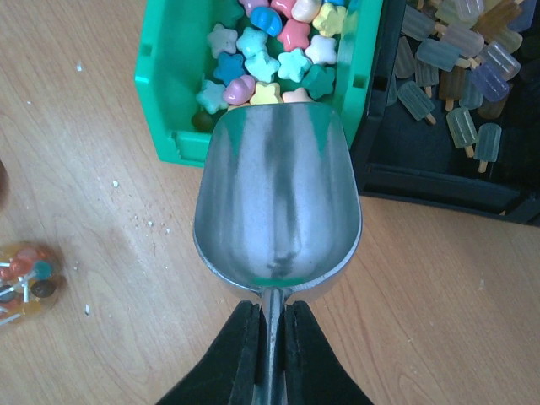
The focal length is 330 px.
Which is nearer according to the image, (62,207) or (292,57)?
(292,57)

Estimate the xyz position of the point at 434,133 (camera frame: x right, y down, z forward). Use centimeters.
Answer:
(11.8, -4.9, 23.7)

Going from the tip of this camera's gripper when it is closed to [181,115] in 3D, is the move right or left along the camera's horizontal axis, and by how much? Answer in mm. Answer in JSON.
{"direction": "left", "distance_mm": 58}

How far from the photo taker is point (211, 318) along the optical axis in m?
0.26

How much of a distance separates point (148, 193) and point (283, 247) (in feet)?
0.59

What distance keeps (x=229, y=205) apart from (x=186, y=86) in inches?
5.01

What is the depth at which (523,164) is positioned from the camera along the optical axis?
0.21 metres

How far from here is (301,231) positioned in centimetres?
11.0

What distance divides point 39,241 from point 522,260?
372mm

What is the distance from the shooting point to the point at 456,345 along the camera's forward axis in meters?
0.24

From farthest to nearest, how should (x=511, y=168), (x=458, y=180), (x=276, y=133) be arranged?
(x=511, y=168) → (x=458, y=180) → (x=276, y=133)

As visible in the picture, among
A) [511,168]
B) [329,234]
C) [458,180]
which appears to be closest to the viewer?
[329,234]

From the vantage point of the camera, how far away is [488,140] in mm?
230

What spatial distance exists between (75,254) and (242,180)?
8.24 inches

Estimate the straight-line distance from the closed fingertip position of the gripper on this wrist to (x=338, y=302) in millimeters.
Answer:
168

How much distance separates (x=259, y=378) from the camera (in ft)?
0.25

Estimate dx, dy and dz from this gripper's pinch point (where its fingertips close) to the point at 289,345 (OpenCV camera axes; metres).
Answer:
(0.003, -0.004, -0.027)

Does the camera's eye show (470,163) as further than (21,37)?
No

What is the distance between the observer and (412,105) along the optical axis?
0.23 metres

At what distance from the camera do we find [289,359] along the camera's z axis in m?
0.07

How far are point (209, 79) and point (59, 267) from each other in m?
0.19

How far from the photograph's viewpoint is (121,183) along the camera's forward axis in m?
0.26

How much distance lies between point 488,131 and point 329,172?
0.17 meters

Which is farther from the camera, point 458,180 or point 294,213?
point 458,180

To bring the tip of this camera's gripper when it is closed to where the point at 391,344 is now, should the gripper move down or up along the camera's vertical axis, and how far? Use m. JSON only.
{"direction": "down", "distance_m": 0.074}

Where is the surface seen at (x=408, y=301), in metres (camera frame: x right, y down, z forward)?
(0.103, 0.075, 0.246)

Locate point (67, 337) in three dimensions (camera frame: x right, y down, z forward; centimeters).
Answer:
(-16.6, 11.0, 26.7)
